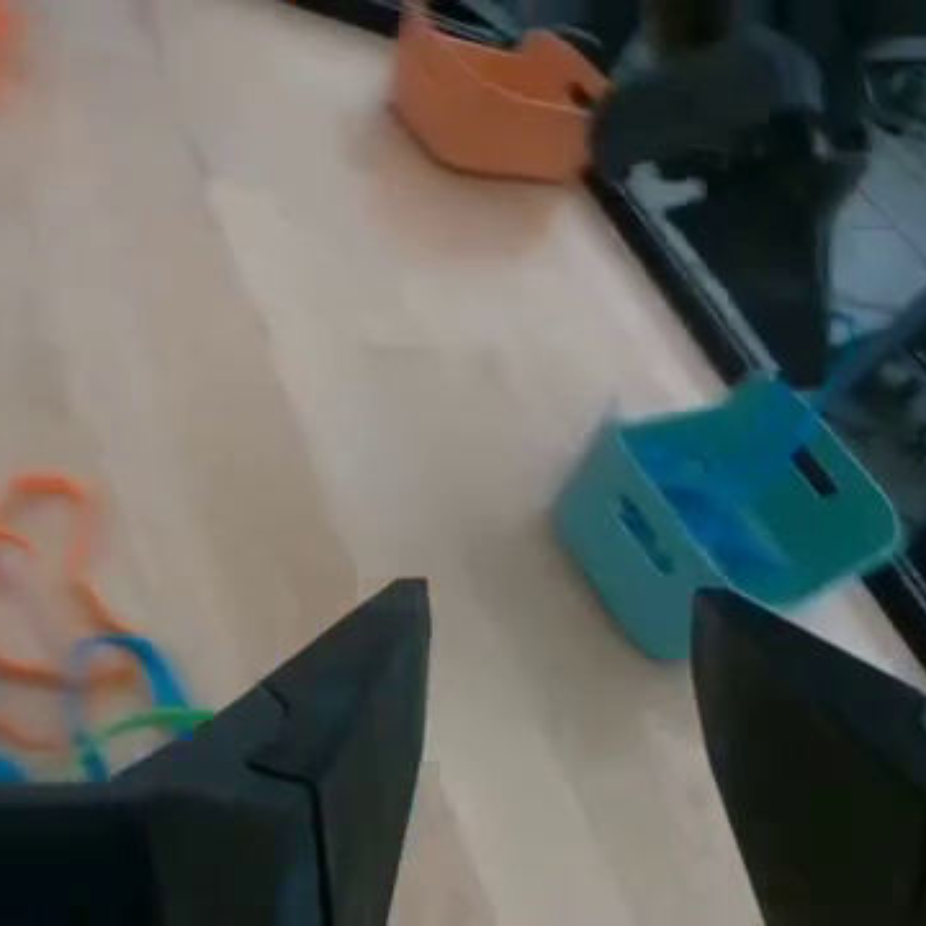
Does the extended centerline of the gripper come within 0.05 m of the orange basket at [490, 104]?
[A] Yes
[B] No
B
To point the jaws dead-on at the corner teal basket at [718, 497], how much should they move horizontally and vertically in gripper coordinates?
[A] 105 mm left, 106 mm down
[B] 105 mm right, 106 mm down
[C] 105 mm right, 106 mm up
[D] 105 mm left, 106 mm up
B
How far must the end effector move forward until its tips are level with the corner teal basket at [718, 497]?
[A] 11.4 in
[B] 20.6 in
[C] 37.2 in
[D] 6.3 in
A
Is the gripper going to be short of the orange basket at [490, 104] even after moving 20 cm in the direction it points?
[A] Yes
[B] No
A
